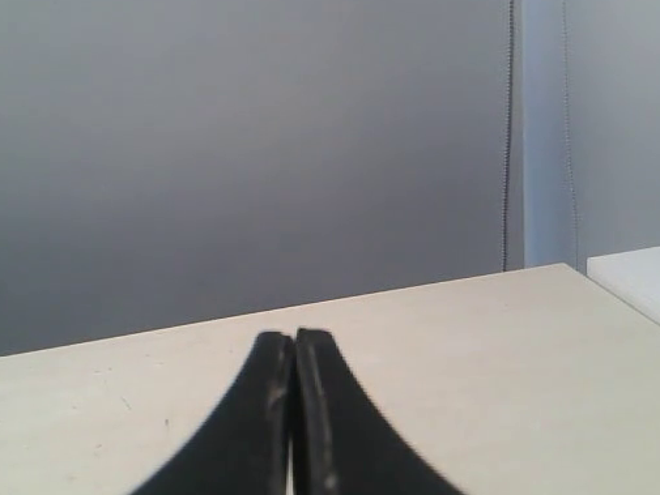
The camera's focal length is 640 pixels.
What distance separates pixel (x=289, y=278) from the camera, in inches?
Answer:
37.9
Check whether the distance from the camera to pixel (x=170, y=67) exceeds 18 in. Answer yes or no.
Answer:
Yes
At what distance from the camera does pixel (x=131, y=71) appear, in inches?
Answer:
31.8
Depth reading at pixel (x=101, y=287), in inches?
Answer:
35.1
